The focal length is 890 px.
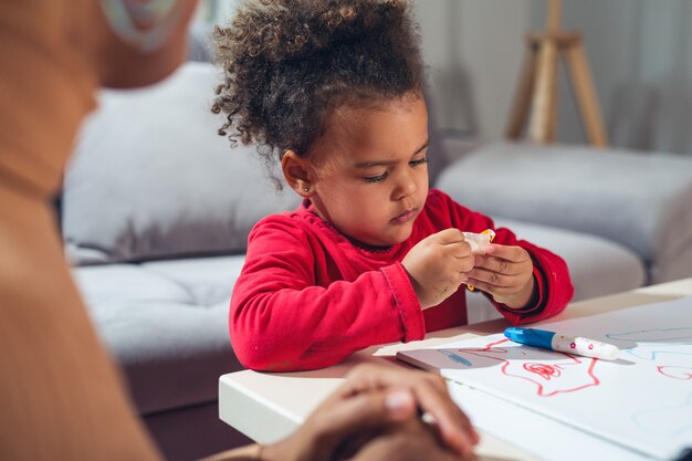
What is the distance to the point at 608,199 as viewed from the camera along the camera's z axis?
2012 millimetres

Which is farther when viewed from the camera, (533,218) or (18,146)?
(533,218)

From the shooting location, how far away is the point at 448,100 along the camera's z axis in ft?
11.5

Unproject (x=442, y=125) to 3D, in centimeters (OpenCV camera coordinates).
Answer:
(39, -42, 354)

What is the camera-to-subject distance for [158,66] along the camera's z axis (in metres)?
0.45

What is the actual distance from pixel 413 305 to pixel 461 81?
2762 millimetres

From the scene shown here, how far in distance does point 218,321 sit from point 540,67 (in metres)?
1.97

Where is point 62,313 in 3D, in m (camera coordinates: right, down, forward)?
(-0.12, 0.04, 0.38)

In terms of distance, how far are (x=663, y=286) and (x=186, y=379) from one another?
719mm

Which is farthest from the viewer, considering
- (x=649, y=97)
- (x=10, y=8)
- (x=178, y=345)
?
(x=649, y=97)

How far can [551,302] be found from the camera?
1.00 metres

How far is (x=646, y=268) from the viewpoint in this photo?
1.99m

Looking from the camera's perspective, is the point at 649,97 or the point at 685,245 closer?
the point at 685,245

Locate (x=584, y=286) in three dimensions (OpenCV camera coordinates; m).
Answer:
(0.48, 0.11, 1.80)

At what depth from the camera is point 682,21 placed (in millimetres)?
3201

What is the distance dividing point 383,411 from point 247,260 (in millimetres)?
519

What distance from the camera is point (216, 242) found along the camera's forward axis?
1.92 metres

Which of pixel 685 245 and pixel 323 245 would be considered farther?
pixel 685 245

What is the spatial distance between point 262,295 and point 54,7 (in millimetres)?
523

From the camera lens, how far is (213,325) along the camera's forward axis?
1.43m

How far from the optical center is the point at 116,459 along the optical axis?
381 mm

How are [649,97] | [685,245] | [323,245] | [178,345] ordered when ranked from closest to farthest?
1. [323,245]
2. [178,345]
3. [685,245]
4. [649,97]

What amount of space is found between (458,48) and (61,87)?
3.17 metres
